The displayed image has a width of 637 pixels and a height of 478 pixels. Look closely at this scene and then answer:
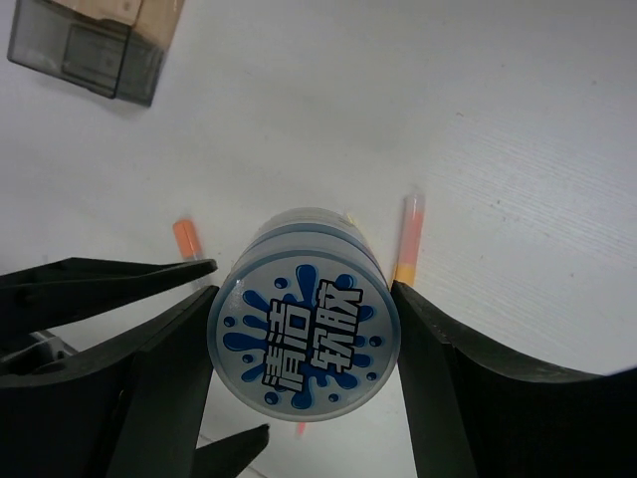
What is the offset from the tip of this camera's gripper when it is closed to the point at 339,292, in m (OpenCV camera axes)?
(0.011, -0.003, -0.025)

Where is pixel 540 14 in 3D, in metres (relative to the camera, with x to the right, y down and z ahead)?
(0.222, -0.228, 0.390)

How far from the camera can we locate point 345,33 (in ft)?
1.421

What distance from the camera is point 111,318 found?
1.674 feet

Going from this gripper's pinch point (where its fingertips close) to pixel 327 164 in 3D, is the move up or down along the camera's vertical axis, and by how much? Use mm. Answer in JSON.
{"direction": "up", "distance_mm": 105}

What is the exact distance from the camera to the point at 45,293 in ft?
0.486

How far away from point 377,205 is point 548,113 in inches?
7.63

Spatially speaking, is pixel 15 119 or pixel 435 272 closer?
pixel 435 272

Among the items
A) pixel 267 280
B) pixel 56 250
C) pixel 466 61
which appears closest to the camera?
pixel 267 280

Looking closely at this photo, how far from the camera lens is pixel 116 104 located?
50.0 centimetres

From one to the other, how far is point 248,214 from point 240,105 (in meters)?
0.130

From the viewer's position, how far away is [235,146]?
1.527 ft

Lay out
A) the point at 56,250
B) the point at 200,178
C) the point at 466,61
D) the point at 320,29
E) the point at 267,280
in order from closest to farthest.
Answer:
1. the point at 267,280
2. the point at 466,61
3. the point at 320,29
4. the point at 200,178
5. the point at 56,250

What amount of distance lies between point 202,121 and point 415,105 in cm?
25.0

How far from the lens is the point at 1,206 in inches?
21.42

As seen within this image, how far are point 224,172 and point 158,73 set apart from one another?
152mm

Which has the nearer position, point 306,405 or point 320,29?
point 306,405

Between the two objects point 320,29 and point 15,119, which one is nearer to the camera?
point 320,29

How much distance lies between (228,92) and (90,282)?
1.191 feet

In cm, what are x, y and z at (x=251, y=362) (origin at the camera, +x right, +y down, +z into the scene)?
(-2.3, 4.0, 13.1)

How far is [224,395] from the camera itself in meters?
0.478

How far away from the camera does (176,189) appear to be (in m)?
0.484

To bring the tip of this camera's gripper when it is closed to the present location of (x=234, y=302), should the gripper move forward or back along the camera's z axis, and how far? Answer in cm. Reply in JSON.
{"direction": "back", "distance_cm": 2.3}

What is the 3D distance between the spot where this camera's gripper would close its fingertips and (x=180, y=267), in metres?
0.073

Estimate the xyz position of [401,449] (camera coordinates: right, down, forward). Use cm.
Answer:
(9.0, 23.0, 43.2)

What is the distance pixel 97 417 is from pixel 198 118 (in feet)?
1.514

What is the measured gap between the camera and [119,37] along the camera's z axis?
1.614ft
